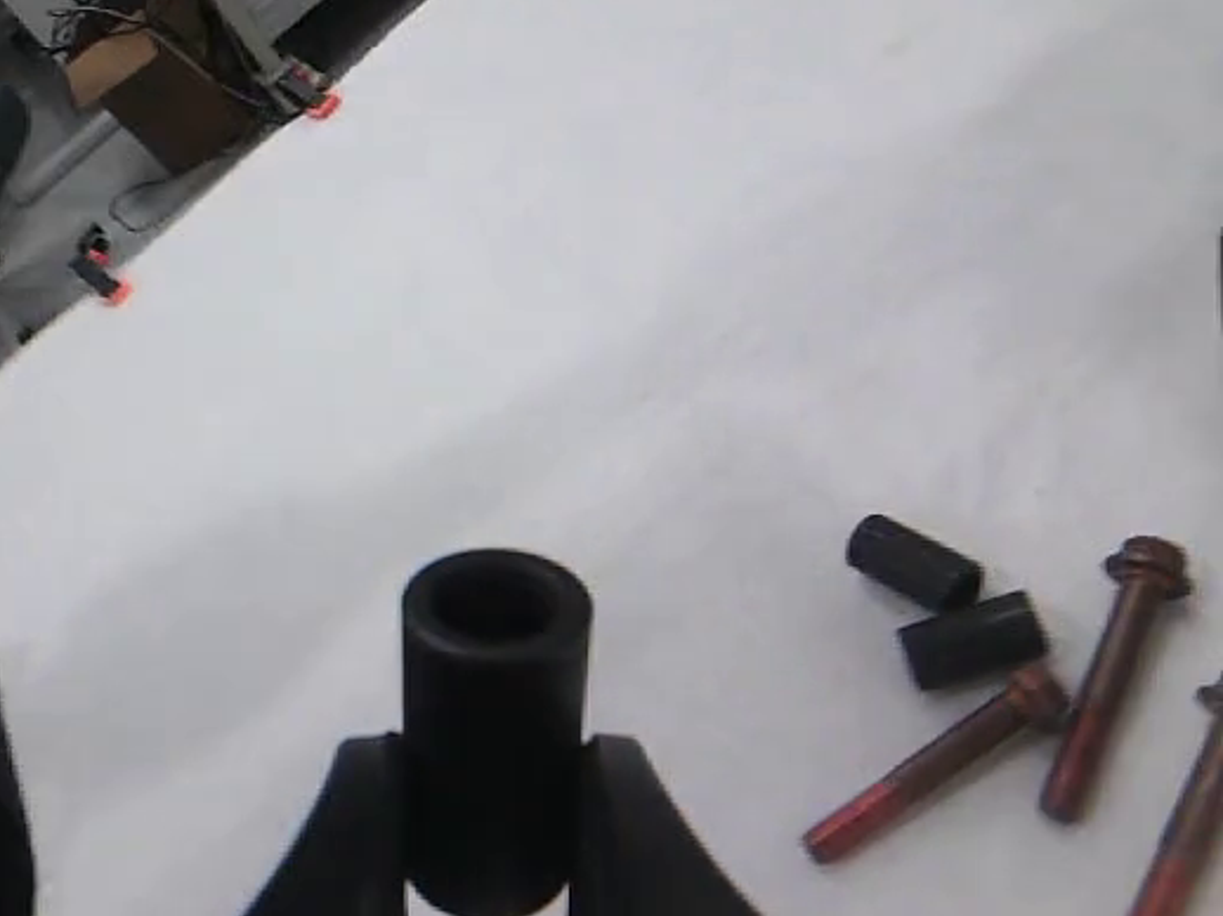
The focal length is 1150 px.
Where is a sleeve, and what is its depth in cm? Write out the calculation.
Position in the image: (496, 688)
Edges: (402, 735), (581, 735)
Apparent size = 581 − 402 = 179 px
Actual size ≈ 1.7 cm
Distance from the camera = focal length × actual size / apparent size = 1150 × 1.7 / 179 = 10.9 cm
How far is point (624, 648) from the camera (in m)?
0.365
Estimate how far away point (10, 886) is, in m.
0.428
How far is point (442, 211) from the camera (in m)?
0.560
